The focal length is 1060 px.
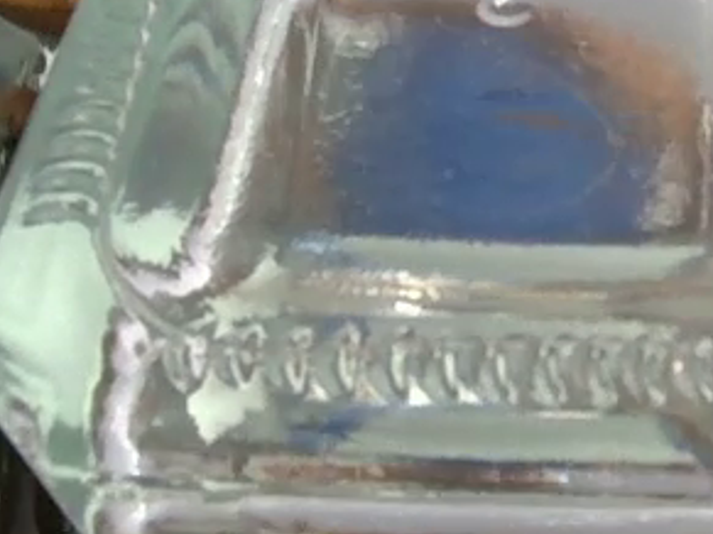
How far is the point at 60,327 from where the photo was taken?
6.9cm

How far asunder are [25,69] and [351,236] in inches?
17.05

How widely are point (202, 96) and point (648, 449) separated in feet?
0.13

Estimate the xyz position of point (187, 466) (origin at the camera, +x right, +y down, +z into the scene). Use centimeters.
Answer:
(-1.0, 1.2, 6.6)

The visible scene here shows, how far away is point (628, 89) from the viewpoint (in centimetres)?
7.7

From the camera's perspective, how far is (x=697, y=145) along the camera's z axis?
0.238 feet

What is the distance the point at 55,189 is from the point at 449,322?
28 millimetres

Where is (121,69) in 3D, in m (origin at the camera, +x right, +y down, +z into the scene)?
(-0.016, -0.014, 0.080)

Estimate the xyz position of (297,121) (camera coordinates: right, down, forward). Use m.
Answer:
(-0.004, -0.010, 0.079)

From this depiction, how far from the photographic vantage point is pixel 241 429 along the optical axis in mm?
66

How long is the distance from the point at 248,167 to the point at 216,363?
1.6 cm

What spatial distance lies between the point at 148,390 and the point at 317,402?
10 mm

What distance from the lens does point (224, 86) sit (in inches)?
3.18

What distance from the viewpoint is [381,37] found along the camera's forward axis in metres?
0.08

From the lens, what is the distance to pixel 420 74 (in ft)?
0.27

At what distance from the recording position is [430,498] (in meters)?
0.07

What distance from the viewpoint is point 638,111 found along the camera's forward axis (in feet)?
0.25

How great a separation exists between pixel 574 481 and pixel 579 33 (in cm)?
3.6
